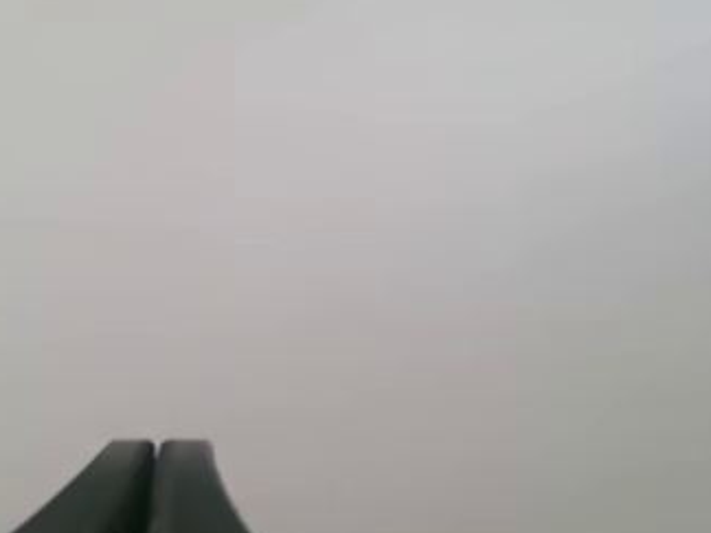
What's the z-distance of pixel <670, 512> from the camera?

19.2 in

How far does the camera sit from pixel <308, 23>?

17.8 in

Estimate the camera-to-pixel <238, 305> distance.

17.7 in

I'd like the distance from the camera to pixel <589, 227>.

18.6 in

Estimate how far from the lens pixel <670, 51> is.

18.8 in

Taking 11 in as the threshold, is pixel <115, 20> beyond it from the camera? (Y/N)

Y

